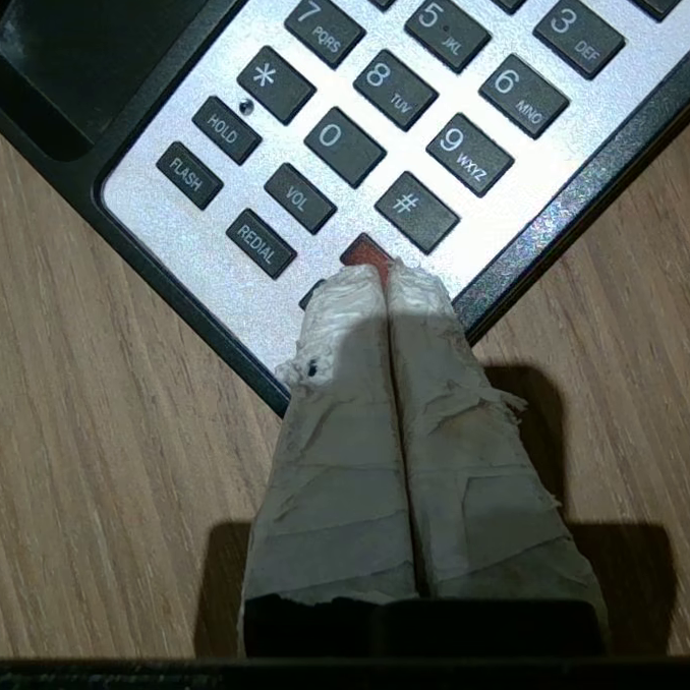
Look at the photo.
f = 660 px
Relative to the camera, the keys sits at a depth of 13 centimeters.
